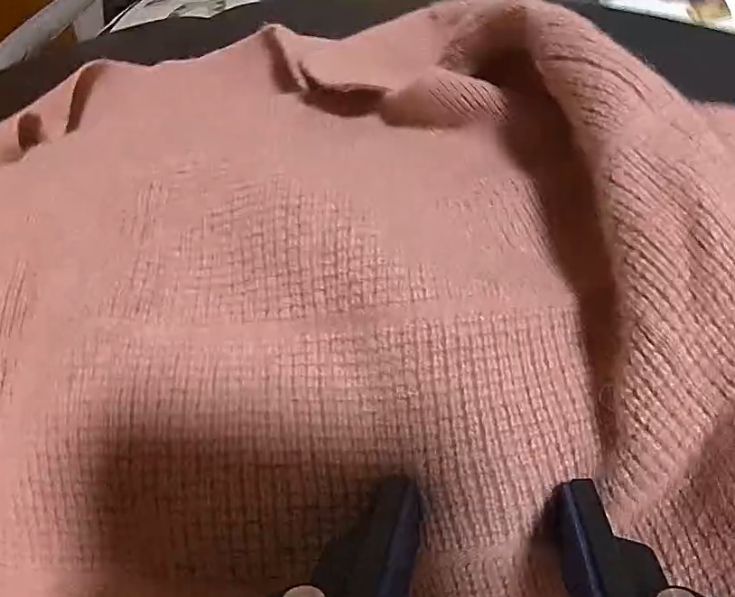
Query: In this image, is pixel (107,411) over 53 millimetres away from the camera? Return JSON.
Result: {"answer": true}
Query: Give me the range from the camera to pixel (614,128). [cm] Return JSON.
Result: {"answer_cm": 13.1}
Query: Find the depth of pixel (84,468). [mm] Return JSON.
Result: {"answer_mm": 111}
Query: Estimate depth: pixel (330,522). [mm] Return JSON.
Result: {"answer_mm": 106}
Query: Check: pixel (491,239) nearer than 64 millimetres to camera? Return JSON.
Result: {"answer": false}
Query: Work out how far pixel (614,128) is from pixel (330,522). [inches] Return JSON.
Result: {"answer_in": 4.6}
